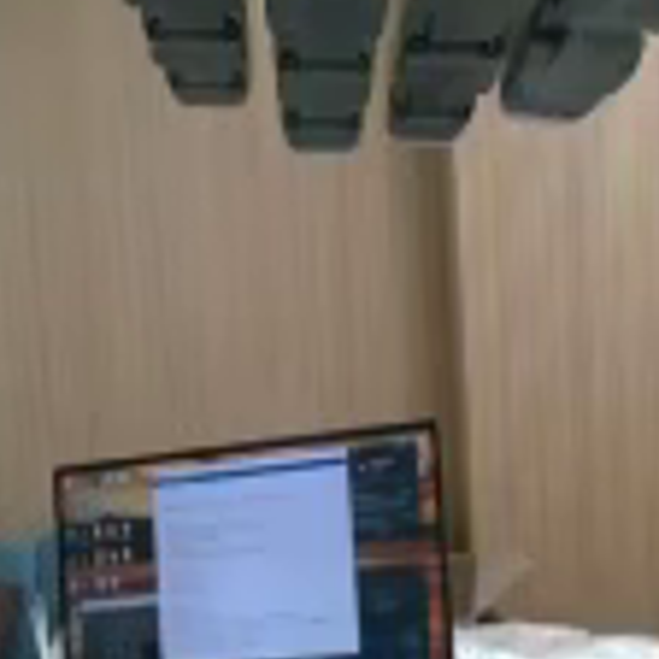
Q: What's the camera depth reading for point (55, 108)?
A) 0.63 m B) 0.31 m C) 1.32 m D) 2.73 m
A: D
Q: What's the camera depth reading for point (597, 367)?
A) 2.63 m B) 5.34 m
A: A
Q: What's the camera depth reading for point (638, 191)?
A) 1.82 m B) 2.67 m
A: B
